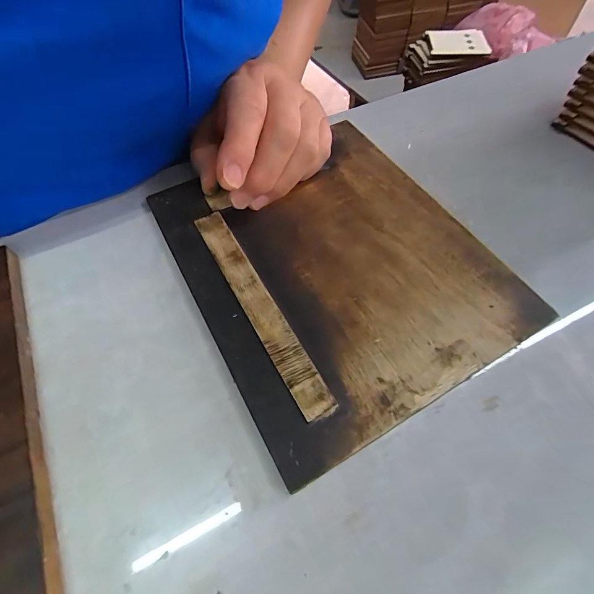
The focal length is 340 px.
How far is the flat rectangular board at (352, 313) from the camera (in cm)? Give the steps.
Edge pixels: (187, 181), (361, 450)
Real span ~ 18.6 cm
Span in the image = sqrt((361 - 187)**2 + (450 - 181)**2) = 320 px
Depth = focal length * real span / span in the image = 340 * 18.6 / 320 = 19.8 cm
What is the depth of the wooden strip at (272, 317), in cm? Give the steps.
Edge pixels: (208, 215), (324, 416)
Real span ~ 12.5 cm
Span in the image = sqrt((324 - 208)**2 + (416 - 215)**2) = 232 px
Depth = focal length * real span / span in the image = 340 * 12.5 / 232 = 18.3 cm
